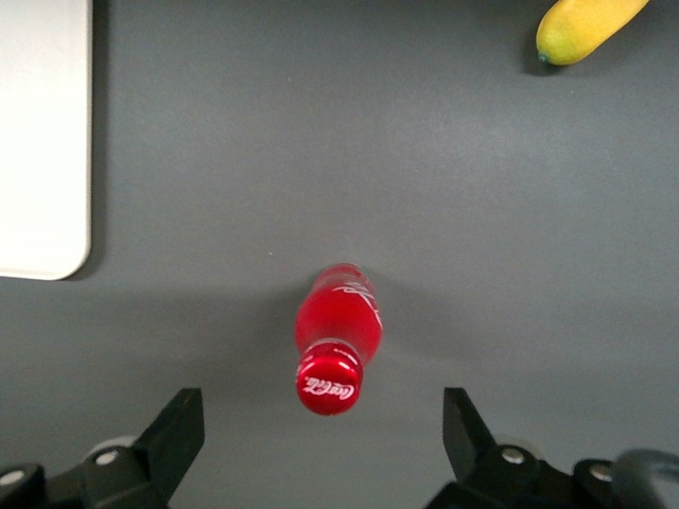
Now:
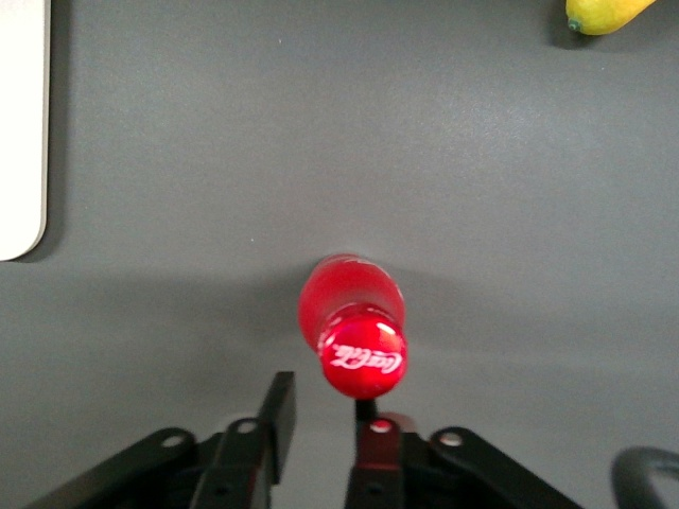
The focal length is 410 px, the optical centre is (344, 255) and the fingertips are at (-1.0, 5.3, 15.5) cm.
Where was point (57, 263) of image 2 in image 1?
[100, 281]
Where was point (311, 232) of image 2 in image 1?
[321, 245]
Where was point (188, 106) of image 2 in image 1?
[210, 139]
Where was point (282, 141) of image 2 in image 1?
[294, 166]
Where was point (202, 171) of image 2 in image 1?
[224, 194]
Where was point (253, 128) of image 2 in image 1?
[268, 156]
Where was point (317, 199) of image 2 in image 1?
[326, 216]
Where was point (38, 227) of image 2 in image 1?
[84, 249]
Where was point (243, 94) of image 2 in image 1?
[258, 127]
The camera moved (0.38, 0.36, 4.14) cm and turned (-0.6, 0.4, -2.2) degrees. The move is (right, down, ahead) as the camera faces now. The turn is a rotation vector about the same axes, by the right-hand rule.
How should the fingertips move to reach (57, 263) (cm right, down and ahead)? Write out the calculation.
In image 1: (100, 281)
Lens distortion: small
Corrected for the turn = (100, 281) rotated by (0.6, -0.4, 2.2) degrees = (95, 267)
Shift in x = 95 − 57 = 38 px
Pixels from centre = 95 − 344 = -249 px
Depth = (focal length × move right − pixels from centre × move ahead) ÷ shift = (410 × 0.38 − (-249) × 4.14) ÷ 38 = (155.8 − (-1030.86)) ÷ 38 = 1186.66 ÷ 38 = 31.2 cm
Right of the camera ≈ -22.1 cm
Down from the camera ≈ 0.7 cm
Offset = (right, down, depth) − fingertips = (-22.1, 0.7, 31.2) − (-1.0, 5.3, 15.5) = (-21.1, -4.6, 15.7) cm
Between the fingers? no
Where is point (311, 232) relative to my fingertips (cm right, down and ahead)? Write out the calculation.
In image 1: (321, 245)
Lens distortion: small
Corrected for the turn = (321, 245) rotated by (0.6, -0.4, 2.2) degrees = (319, 240)
Shift in x = 319 − 311 = 8 px, too small to triangulate
Depth by eye ≈ 30.5 cm
Right of the camera = (x − centre x) × depth ÷ focal length = (311 − 344) × 30.5 ÷ 410 = -2.5 cm
Down from the camera = (y − centre y) × depth ÷ focal length = (232 − 255) × 30.5 ÷ 410 = -1.7 cm
Offset = (right, down, depth) − fingertips = (-2.5, -1.7, 30.5) − (-1.0, 5.3, 15.5) = (-1.5, -7.0, 15.0) cm
Between the fingers? no
